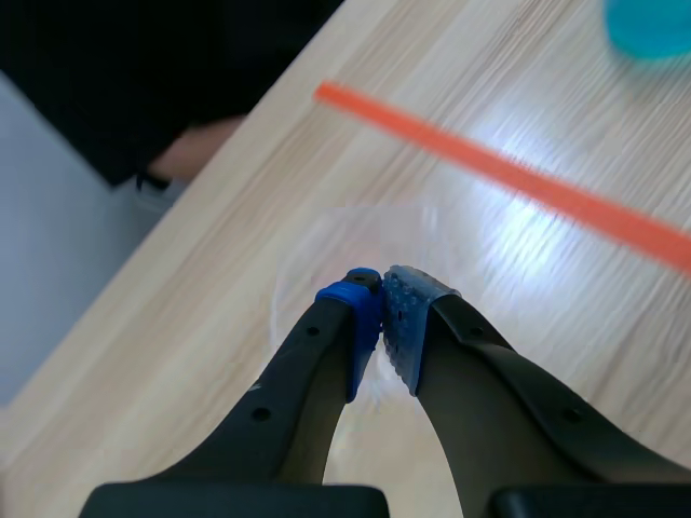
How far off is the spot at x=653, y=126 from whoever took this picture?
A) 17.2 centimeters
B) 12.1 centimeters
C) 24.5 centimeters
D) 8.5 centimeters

C)

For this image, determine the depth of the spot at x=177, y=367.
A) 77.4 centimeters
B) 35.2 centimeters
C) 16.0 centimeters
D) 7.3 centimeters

B)

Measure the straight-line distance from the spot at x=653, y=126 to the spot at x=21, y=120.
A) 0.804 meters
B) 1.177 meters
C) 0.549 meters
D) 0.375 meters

A)

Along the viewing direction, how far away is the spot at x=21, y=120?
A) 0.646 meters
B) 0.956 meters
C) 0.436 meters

A)

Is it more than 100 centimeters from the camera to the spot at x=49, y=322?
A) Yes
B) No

B)

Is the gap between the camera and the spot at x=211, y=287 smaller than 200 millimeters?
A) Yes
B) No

B)

